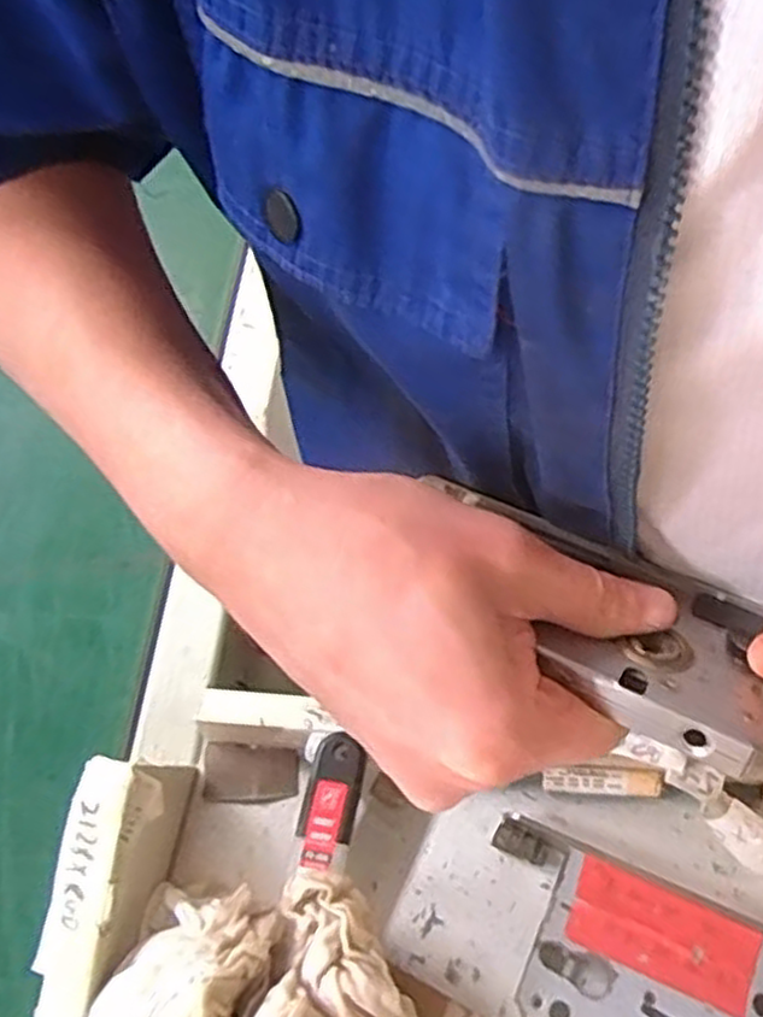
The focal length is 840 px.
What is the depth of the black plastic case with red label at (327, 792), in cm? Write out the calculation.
Endpoints: (338, 731), (323, 870)
True size ≈ 6.7 cm
Size in pixels = √((338 - 323)² + (870 - 731)²) = 140 px
Distance from the camera = focal length × true size / size in pixels = 840 × 6.7 / 140 = 40.2 cm
